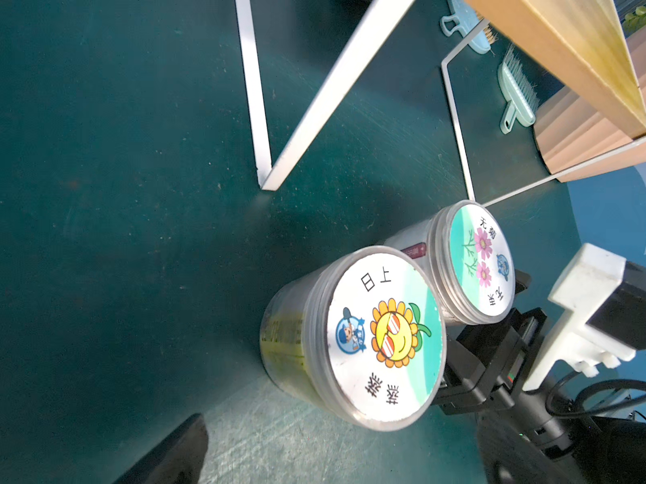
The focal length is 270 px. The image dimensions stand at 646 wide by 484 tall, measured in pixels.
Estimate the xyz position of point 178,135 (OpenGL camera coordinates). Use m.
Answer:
(-0.089, 0.062, -0.180)

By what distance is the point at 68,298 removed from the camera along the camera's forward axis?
5.43 inches

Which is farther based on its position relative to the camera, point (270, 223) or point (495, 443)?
point (270, 223)

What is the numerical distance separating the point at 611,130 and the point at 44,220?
25.13 inches

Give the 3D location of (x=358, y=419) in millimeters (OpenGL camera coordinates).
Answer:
(15, -67, -105)

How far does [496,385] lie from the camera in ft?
0.58

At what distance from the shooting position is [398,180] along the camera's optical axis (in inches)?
10.73

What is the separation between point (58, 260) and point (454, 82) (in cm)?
44.0

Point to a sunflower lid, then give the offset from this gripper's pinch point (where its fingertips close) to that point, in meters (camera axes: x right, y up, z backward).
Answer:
(383, 335), offset (0.020, 0.015, -0.029)

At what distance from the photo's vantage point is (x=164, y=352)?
150 mm

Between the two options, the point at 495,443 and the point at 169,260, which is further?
the point at 169,260

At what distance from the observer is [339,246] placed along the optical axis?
0.721 feet

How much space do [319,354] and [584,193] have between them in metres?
0.70

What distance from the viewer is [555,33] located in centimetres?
10.6

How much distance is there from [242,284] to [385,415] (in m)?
0.11

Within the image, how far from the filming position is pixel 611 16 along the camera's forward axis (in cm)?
19.2

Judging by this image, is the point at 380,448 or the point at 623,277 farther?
the point at 380,448

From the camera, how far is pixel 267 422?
0.541 feet
